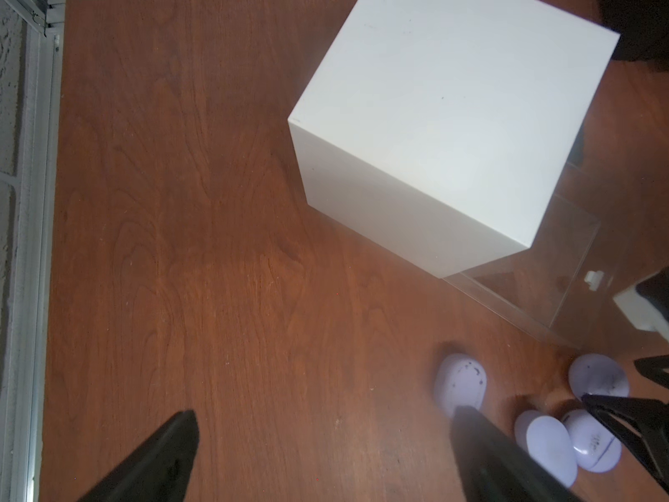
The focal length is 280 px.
the round lavender case seen at (598, 376) distance (gripper tips):
32.1cm.
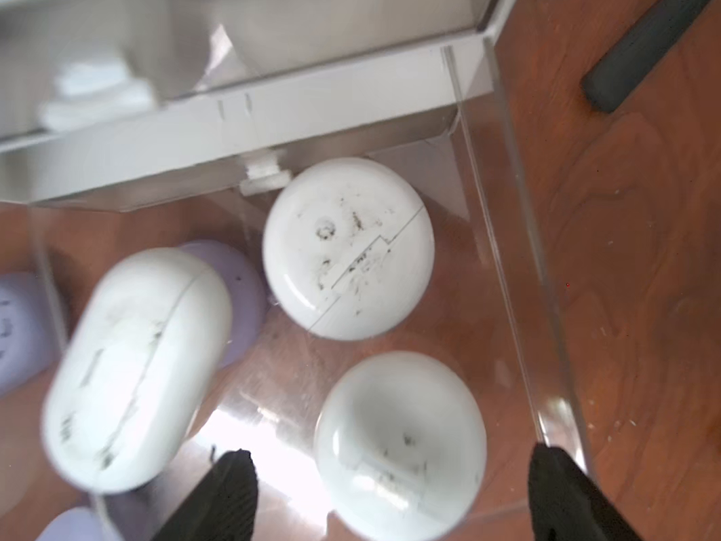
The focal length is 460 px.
the hammer seen at (675, 8) distance (gripper tips):
19.5cm.
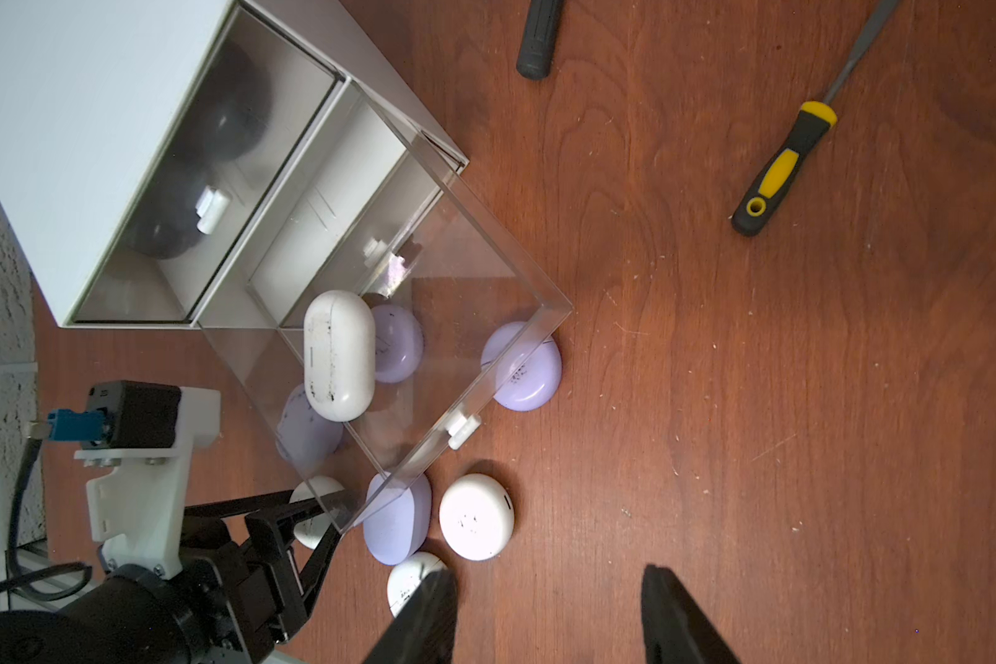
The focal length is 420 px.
the yellow-handled screwdriver seen at (782, 167) distance (gripper tips):
20.1cm.
